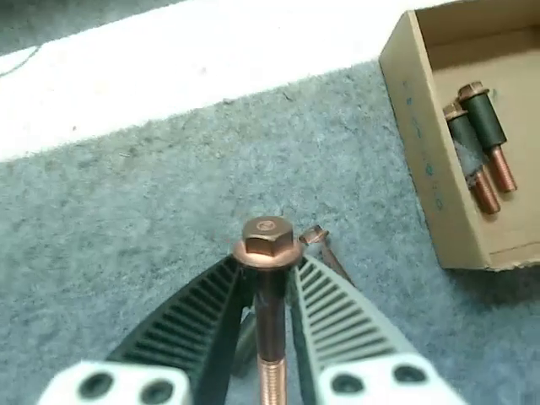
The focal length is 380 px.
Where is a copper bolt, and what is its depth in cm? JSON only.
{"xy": [481, 187], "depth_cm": 25.4}
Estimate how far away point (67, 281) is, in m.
0.241
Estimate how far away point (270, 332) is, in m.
0.121
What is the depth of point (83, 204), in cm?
25.3
